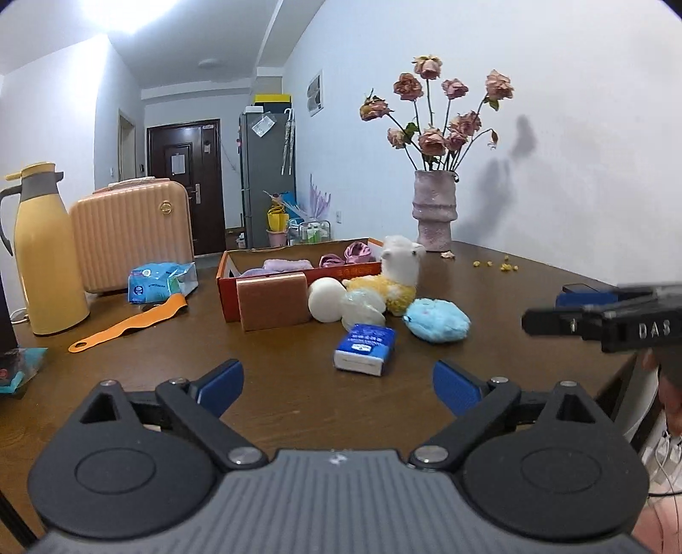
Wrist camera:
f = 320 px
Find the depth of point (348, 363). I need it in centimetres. ~32.8 cm
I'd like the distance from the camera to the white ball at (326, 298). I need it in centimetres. ~43.7 cm
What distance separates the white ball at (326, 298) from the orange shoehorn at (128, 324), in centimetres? ~33.2 cm
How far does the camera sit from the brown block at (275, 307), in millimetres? ~431 mm
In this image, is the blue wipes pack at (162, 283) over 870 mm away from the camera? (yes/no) No
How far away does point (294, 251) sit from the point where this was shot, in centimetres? ~67.8 cm
